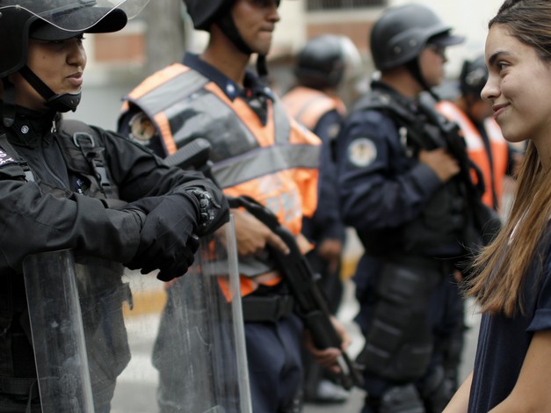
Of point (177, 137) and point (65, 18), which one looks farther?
point (177, 137)

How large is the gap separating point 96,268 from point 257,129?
1.22 metres

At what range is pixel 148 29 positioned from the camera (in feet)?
26.9

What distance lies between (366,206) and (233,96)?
801 mm

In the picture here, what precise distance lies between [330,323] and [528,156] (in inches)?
54.0

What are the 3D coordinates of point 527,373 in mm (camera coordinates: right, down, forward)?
(429, 283, 1565)

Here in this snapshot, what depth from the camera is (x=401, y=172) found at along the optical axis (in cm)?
364

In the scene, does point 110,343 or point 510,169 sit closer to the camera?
point 110,343

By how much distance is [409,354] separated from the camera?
11.5 feet

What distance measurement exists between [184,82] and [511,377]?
5.27ft

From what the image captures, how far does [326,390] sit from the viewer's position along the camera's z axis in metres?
5.72

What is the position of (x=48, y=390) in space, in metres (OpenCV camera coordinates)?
(-0.42, 0.34, 1.70)

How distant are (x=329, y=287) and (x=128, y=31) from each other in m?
18.1

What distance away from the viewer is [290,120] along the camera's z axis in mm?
3171

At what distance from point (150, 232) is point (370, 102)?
6.69 ft

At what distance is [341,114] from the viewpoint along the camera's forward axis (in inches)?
246

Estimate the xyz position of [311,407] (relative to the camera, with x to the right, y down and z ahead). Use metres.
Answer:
(0.22, 1.23, 5.61)

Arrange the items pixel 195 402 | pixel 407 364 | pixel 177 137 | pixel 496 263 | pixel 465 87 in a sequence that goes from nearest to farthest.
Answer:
pixel 496 263 < pixel 195 402 < pixel 177 137 < pixel 407 364 < pixel 465 87

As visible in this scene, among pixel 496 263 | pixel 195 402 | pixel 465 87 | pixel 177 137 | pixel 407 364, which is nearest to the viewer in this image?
pixel 496 263

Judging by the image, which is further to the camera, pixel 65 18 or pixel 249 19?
pixel 249 19

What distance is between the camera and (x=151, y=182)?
2.22 metres

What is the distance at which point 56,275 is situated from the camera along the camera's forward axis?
5.68ft

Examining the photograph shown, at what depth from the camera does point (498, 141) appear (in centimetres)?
492
